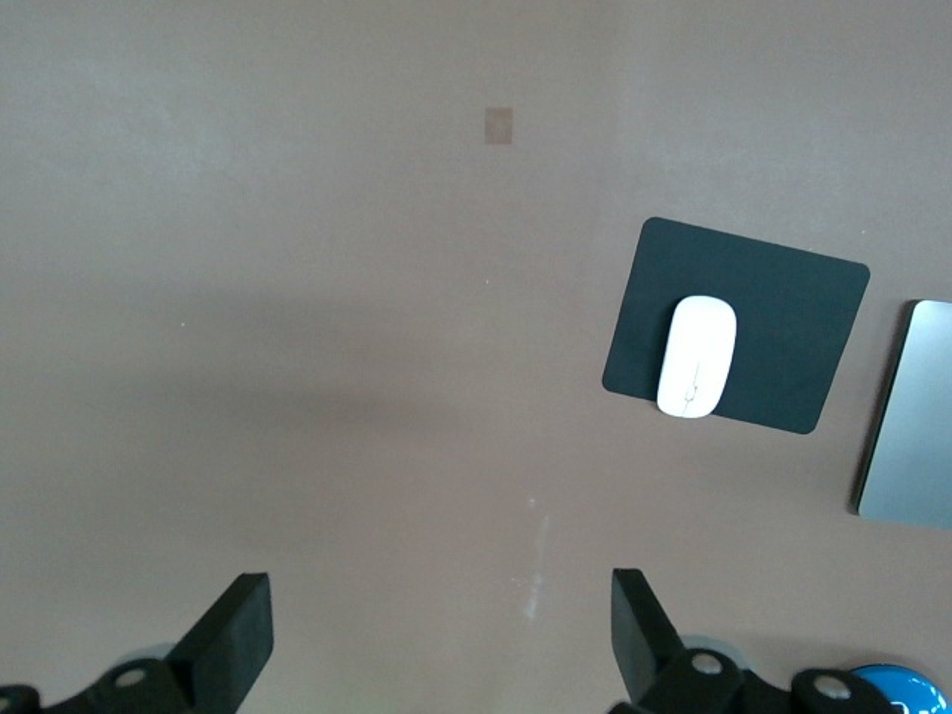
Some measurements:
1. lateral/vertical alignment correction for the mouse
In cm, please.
20.4 centimeters right and 4.1 centimeters up
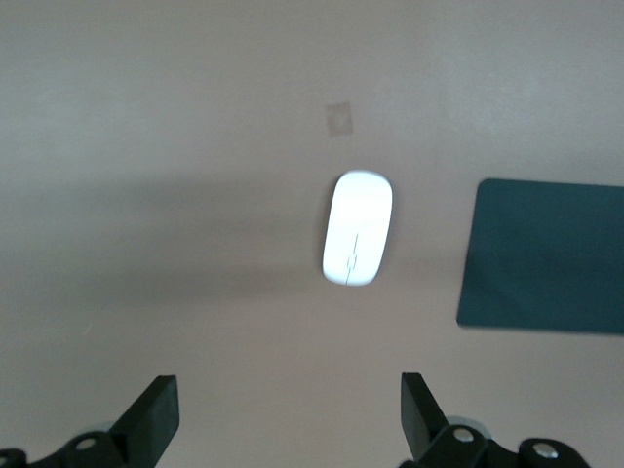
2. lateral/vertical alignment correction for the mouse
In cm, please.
5.4 centimeters right and 7.1 centimeters up
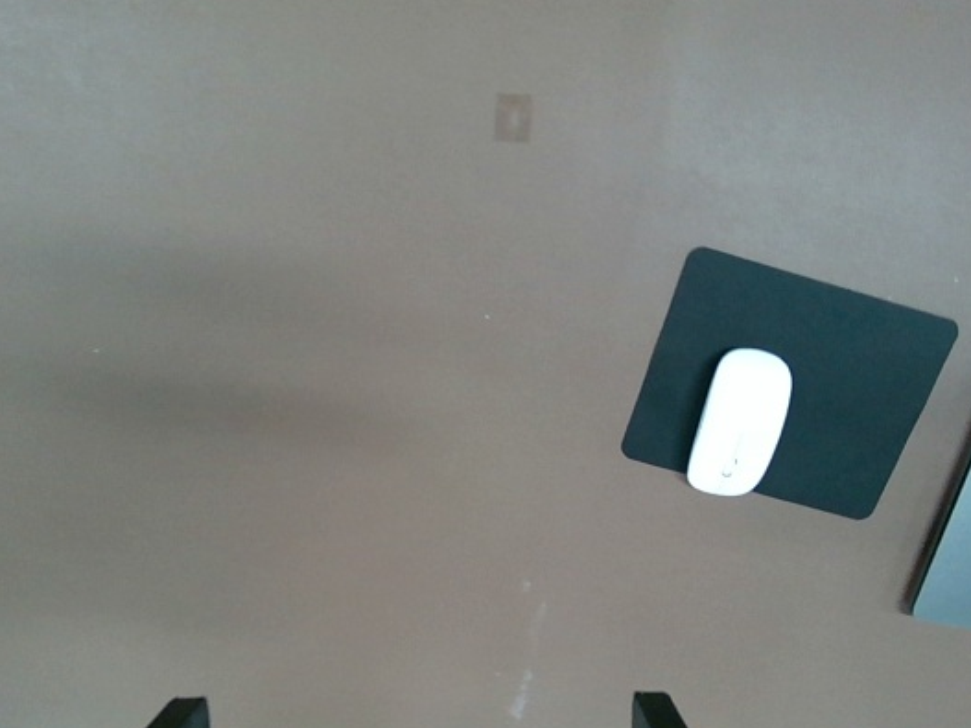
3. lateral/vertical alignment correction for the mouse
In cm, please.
20.6 centimeters right and 3.8 centimeters up
